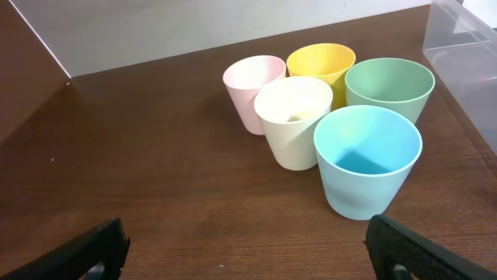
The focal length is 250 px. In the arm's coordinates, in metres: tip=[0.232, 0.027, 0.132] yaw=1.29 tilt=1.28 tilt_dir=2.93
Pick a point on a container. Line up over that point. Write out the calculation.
Container: at (460, 46)
Going straight down, the gripper lands: below the picture
Offset right in the picture ≈ 0.235 m
Offset up in the picture ≈ 0.246 m
Picture right, in the arm's axes = (cos(yaw), sin(yaw)) = (cos(1.29), sin(1.29)) = (0.277, 0.961)
Picture up, in the arm's axes = (-sin(yaw), cos(yaw)) = (-0.961, 0.277)
Move = offset right · picture right + offset up · picture up = 0.235 · (0.277, 0.961) + 0.246 · (-0.961, 0.277) = (-0.171, 0.294) m
New position = tip + move = (0.232, 0.027) + (-0.171, 0.294) = (0.061, 0.321) m
Length of the move = √((-0.171)² + 0.294²) = 0.340 m
Lined up already (within 0.02 m)? 0.340 ≥ 0.02, so no
